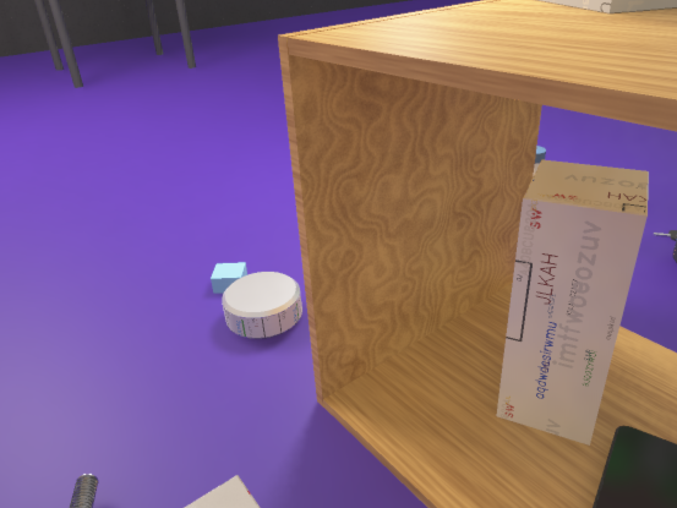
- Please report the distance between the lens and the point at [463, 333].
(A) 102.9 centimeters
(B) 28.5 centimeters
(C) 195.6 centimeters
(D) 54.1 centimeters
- (D) 54.1 centimeters
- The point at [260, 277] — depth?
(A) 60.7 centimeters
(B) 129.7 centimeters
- (A) 60.7 centimeters
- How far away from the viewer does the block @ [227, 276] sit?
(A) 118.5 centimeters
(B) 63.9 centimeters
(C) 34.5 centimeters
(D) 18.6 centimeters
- (B) 63.9 centimeters
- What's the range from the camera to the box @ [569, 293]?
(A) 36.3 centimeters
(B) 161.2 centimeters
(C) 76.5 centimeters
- (A) 36.3 centimeters
